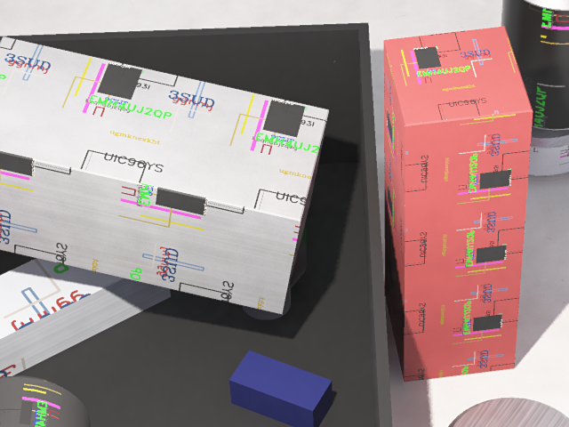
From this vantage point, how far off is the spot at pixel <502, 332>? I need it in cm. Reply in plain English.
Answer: 110.3 cm from the camera.
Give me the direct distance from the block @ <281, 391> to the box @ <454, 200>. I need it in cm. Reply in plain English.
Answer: I get 16.5 cm.
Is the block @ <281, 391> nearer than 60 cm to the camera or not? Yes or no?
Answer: No
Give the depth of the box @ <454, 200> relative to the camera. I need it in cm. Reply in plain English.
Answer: Close to 101.8 cm.
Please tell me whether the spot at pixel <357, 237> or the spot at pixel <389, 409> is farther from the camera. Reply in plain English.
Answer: It's the spot at pixel <357, 237>.
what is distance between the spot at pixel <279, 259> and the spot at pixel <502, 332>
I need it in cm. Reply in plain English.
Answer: The distance is about 14.5 cm.
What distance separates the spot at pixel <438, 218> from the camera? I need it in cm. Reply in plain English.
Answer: Around 102.7 cm.
